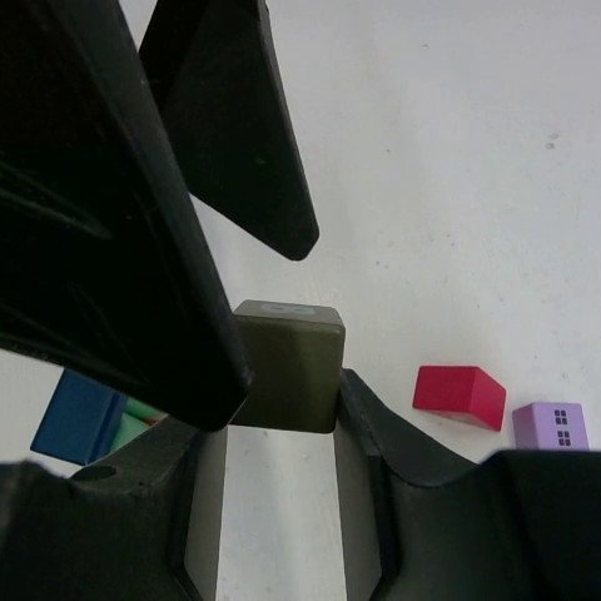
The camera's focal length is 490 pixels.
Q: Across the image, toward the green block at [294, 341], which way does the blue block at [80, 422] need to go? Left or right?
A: right
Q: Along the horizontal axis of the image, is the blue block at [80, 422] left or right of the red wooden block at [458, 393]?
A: left
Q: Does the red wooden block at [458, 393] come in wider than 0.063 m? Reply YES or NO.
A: NO.
